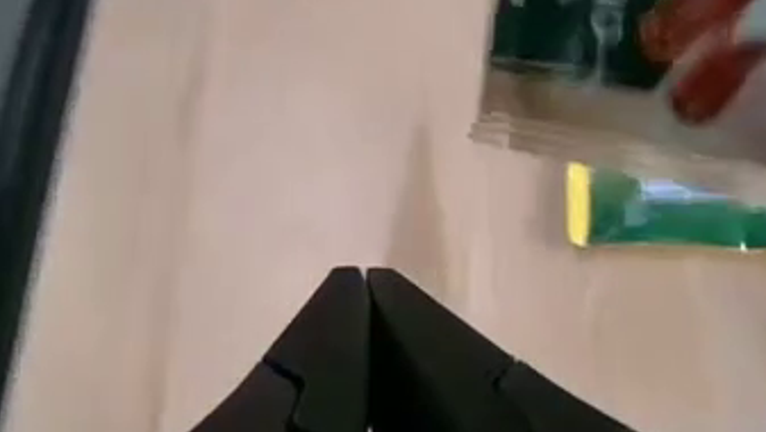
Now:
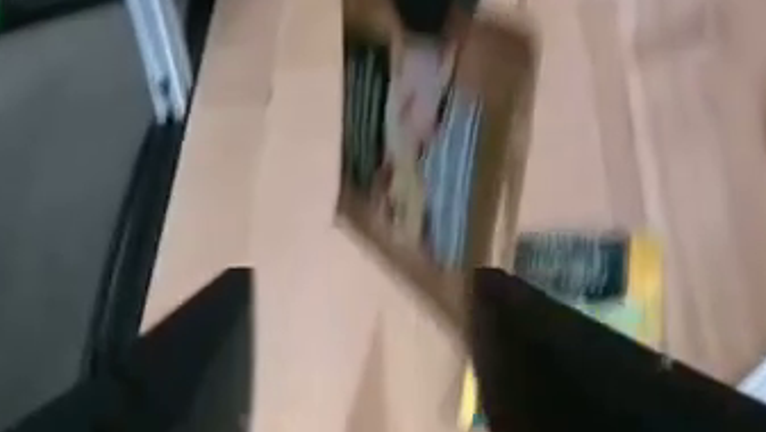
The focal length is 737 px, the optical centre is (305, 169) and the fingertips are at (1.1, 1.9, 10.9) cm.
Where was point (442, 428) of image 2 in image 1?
[533, 244]
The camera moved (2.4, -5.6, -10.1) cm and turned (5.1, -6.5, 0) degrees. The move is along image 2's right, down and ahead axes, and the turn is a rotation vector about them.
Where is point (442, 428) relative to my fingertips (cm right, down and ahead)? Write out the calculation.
Same point in image 1: (533, 244)
Lens distortion: small
Corrected for the turn = (533, 244) rotated by (-5.1, 6.5, 0) degrees = (632, 316)
Shift in x = 632 - 442 = 190 px
Pixels from centre = 632 - 305 = 327 px
Depth = (focal length * move right - pixels from centre * move ahead) / shift = (737 * 2.4 - 327 * (-10.1)) / 190 = (1768.8 - (-3302.7)) / 190 = 5071.5 / 190 = 26.7 cm
Right of the camera = (x - centre x) * depth / focal length = (442 - 305) * 26.7 / 737 = 5.0 cm
Down from the camera = (y - centre y) * depth / focal length = (428 - 169) * 26.7 / 737 = 9.4 cm
From the fingertips = (right, down, depth) - fingertips = (5.0, 9.4, 26.7) - (1.1, 1.9, 10.9) = (3.9, 7.5, 15.8) cm
Would the fingertips close on that exact spot? no
